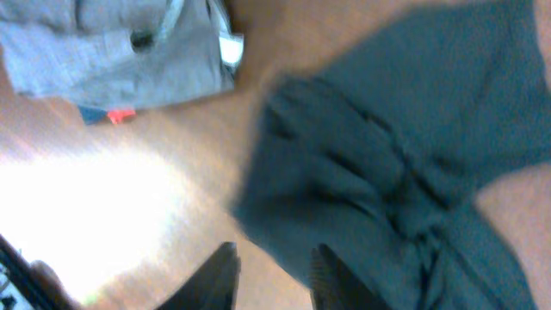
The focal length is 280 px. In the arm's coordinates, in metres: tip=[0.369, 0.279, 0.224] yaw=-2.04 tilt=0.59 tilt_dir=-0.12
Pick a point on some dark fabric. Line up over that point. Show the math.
Dark fabric: pixel (393, 133)
Where the gripper would land: (318, 209)
Offset right in the picture ~ 0.083 m
Offset up in the picture ~ 0.085 m
Picture right, in the arm's axes = (cos(yaw), sin(yaw)) = (cos(-2.04), sin(-2.04)) = (-0.452, -0.892)
Picture up, in the arm's axes = (-sin(yaw), cos(yaw)) = (0.892, -0.452)
Move = offset right * picture right + offset up * picture up = 0.083 * (-0.452, -0.892) + 0.085 * (0.892, -0.452) = (0.038, -0.112) m
Goal = tip + move = (0.369, 0.279) + (0.038, -0.112) = (0.407, 0.167) m
Length of the move = sqrt(0.038**2 + (-0.112)**2) = 0.118 m
Lined up before the move (within 0.02 m)? 0.118 >= 0.02, so no
